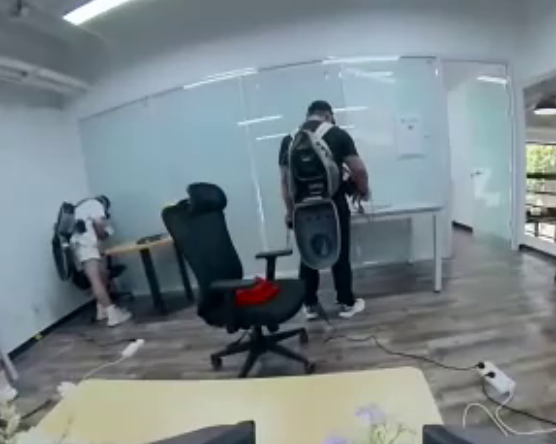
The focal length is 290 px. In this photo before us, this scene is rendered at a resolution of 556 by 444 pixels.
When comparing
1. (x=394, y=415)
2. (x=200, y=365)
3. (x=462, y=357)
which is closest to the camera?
(x=394, y=415)

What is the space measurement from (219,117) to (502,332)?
3714 mm

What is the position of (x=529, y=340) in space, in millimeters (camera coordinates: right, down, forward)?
(1654, 725, 1400)

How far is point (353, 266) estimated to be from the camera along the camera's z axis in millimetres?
3570

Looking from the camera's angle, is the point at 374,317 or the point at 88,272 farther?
the point at 88,272

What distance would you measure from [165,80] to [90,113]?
121.8 cm

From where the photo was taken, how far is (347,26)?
11.076ft

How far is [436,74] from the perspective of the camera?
3.277m

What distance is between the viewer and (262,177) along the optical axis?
3.693 m

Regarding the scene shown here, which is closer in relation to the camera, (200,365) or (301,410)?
(301,410)

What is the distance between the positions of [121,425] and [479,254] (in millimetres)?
4093

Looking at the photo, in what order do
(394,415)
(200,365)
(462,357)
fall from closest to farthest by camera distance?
(394,415) < (462,357) < (200,365)

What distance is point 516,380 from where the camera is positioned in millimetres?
1107

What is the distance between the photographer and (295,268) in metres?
3.708

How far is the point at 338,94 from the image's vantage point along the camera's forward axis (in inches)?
137.10

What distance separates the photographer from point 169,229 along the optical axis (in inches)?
63.44

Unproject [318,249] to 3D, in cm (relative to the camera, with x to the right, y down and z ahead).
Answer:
(27.6, 18.2, 200.0)

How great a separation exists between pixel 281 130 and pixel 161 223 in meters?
1.951

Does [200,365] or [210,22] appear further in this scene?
[210,22]

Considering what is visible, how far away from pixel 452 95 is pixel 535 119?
4.705ft

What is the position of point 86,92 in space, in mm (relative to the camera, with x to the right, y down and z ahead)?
(-2733, -1905, 3902)

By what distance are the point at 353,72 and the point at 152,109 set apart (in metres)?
2.559

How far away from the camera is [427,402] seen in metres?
0.332
